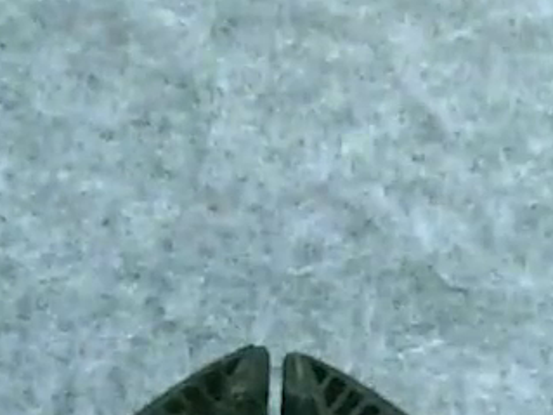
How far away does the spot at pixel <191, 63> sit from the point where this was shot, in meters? 0.149 m
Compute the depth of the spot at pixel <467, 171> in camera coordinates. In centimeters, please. 13.9 cm
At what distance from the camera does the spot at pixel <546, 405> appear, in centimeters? 13.1 cm
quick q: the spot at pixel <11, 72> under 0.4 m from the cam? Yes
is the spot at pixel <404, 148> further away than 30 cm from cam No
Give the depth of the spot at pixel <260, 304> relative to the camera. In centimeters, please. 14.0 cm
